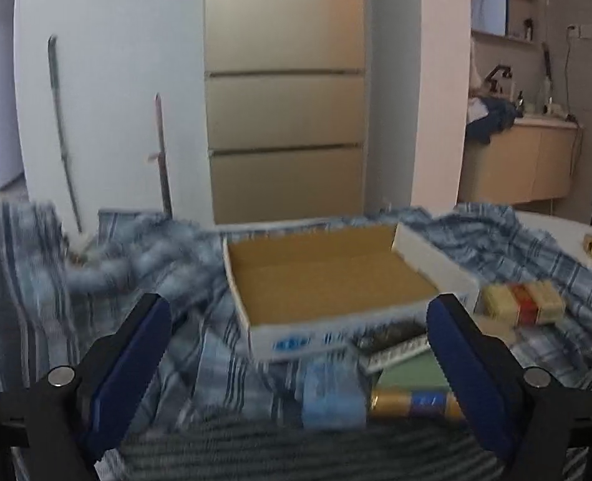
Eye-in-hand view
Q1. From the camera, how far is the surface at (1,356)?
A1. 14.0 cm.

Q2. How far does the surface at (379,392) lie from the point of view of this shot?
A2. 25.2 cm.

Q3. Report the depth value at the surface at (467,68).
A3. 130.7 cm.

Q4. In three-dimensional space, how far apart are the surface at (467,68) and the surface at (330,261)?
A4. 124.2 cm.

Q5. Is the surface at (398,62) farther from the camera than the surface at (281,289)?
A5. Yes.

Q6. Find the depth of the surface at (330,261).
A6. 50.4 cm.

